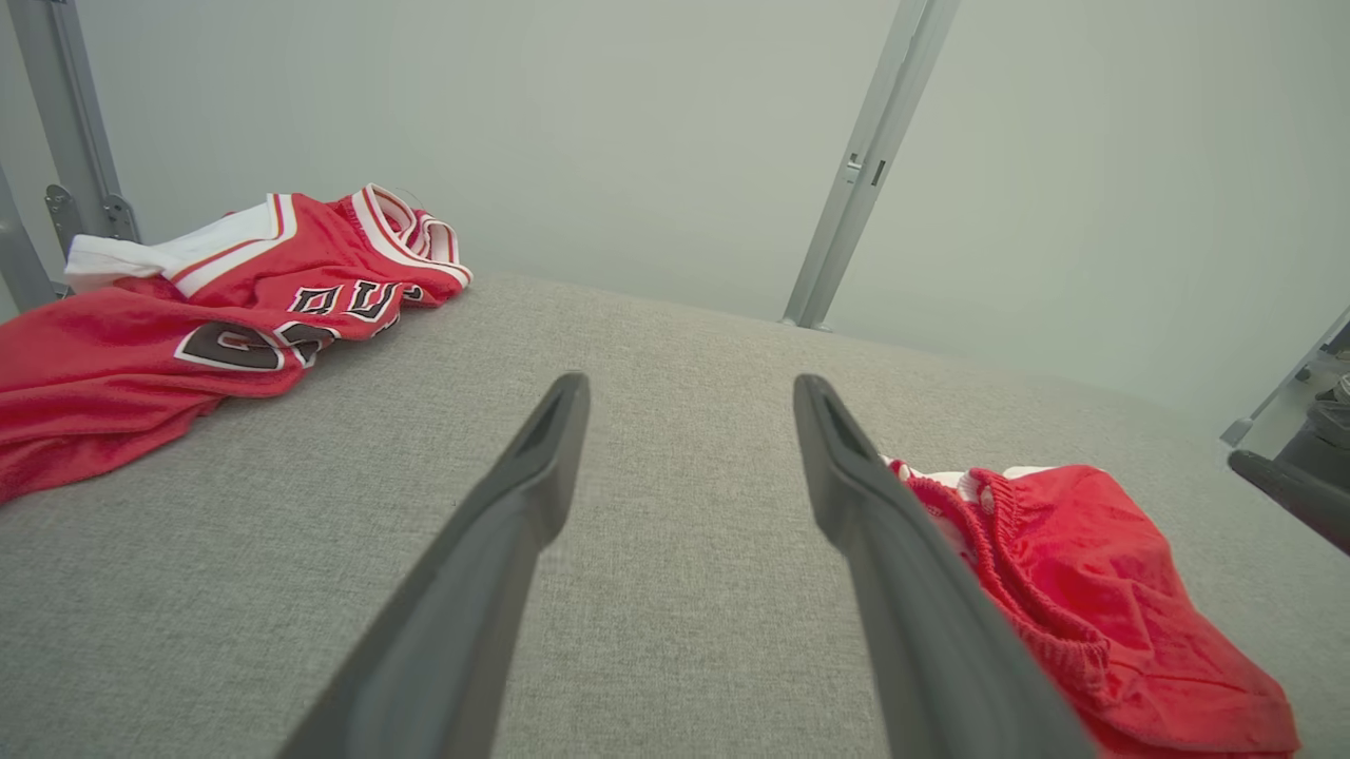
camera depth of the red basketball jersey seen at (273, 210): 14 in
